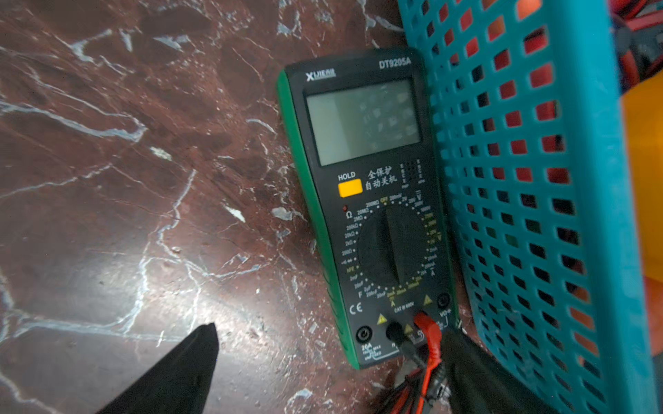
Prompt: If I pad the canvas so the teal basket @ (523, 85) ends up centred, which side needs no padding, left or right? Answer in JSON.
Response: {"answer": "left"}

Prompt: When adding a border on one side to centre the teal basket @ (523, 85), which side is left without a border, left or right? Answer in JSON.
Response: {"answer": "left"}

